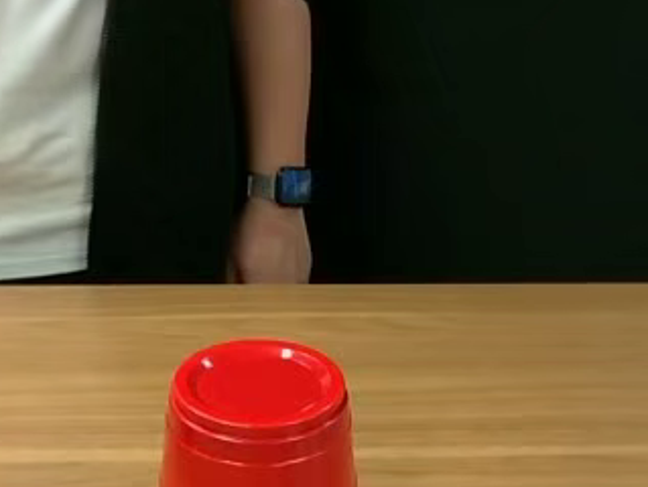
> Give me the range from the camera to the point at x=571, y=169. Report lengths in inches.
34.3 inches.
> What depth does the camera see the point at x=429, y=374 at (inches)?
20.3 inches.
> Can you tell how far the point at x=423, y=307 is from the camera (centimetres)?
61.2 centimetres.
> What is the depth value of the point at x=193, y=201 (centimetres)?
67.6 centimetres.
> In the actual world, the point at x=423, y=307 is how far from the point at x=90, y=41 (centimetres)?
33.8 centimetres.
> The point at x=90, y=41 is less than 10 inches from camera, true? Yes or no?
No.
